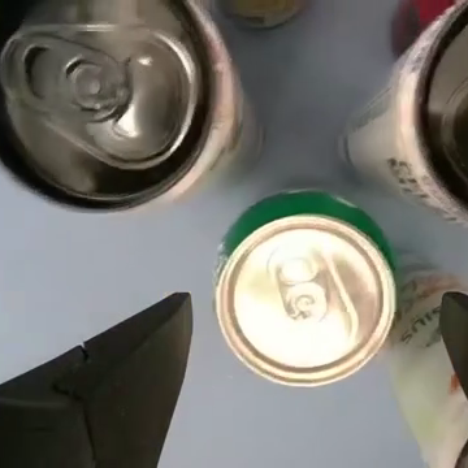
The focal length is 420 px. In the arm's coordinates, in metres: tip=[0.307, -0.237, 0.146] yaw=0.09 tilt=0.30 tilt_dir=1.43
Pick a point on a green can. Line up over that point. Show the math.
Green can: at (304, 302)
Where the gripper would land: (310, 300)
Gap right in the picture ≈ -0.001 m
Gap up in the picture ≈ -0.001 m
Picture right, in the arm's axes = (cos(yaw), sin(yaw)) = (cos(0.09), sin(0.09)) = (0.996, 0.090)
Picture up, in the arm's axes = (-sin(yaw), cos(yaw)) = (-0.090, 0.996)
Move = gap right · picture right + gap up · picture up = -0.001 · (0.996, 0.090) + (-0.001) · (-0.090, 0.996) = (-0.001, -0.001) m
Goal = tip + move = (0.307, -0.237) + (-0.001, -0.001) = (0.306, -0.238) m
Distance to move = √((-0.001)² + (-0.001)²) = 0.001 m
Lined up before moving (within 0.02 m)? 0.001 < 0.02, so yes
